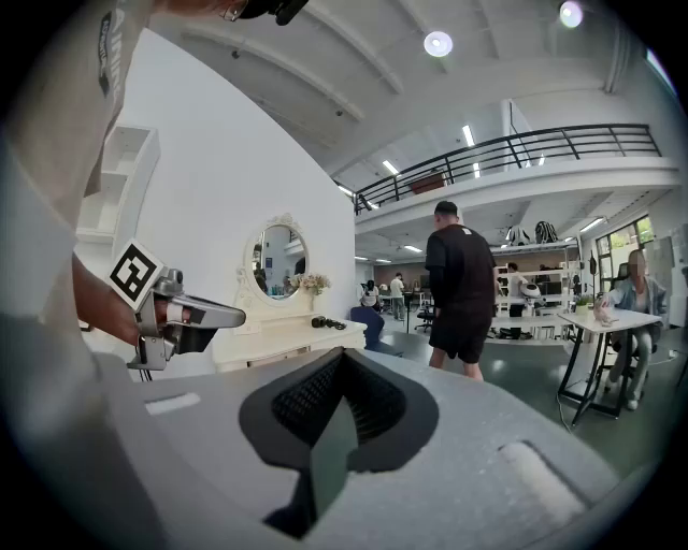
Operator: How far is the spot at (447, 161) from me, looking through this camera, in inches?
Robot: Depth: 96.0 inches.
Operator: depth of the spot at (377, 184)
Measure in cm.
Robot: Maybe 369.9 centimeters.
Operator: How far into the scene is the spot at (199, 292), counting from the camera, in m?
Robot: 0.783 meters.
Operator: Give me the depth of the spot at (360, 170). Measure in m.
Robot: About 5.123 meters.
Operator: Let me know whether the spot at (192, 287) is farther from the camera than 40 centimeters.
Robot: Yes.
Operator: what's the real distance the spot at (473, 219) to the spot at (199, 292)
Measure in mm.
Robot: About 4283 millimeters, straight-line.
